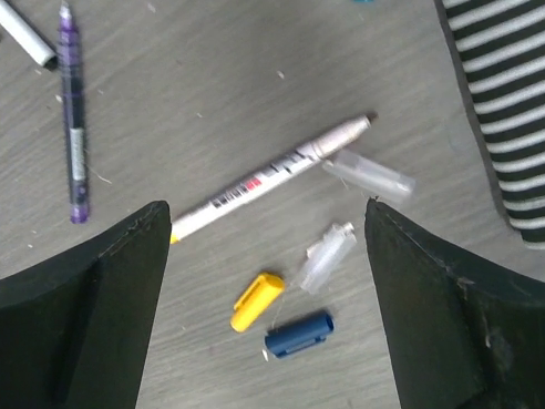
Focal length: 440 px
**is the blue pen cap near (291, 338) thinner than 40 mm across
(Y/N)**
Y

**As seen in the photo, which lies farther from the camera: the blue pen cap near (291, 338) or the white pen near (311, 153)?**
blue pen cap

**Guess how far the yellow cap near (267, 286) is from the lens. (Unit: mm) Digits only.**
239

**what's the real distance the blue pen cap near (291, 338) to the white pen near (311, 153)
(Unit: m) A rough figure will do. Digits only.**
0.11

